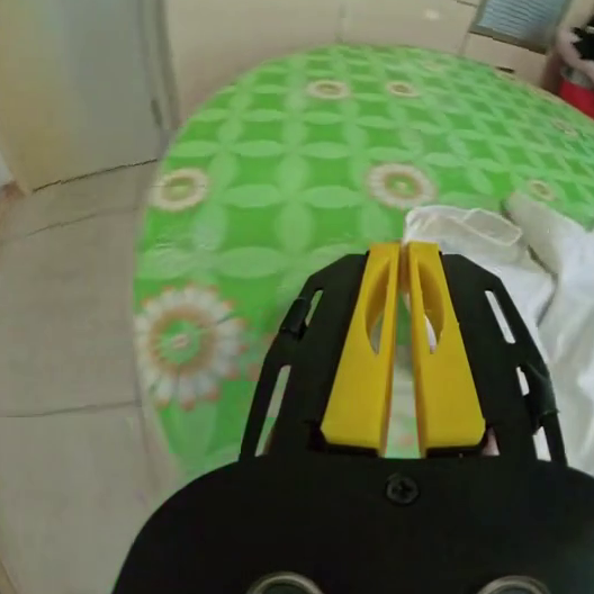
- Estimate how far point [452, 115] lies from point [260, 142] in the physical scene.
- 0.35 metres.
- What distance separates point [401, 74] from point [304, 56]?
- 0.20 metres.
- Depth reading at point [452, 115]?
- 0.45 metres.
